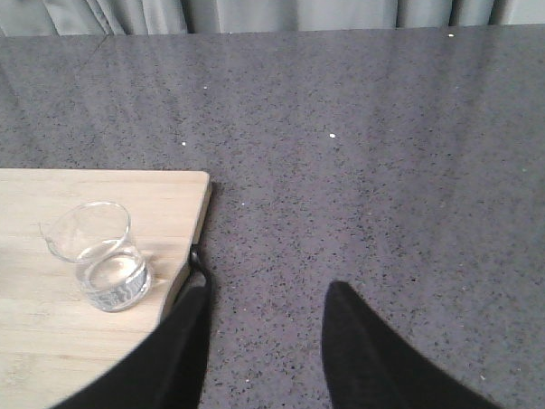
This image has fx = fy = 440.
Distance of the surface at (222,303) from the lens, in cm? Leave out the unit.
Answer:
31.8
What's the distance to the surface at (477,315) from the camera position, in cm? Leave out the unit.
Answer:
29.9
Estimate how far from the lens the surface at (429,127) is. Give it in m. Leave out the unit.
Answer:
0.448
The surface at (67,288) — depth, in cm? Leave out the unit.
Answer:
31.5
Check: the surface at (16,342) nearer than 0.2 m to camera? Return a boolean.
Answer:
False
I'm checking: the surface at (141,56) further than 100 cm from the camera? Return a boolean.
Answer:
False
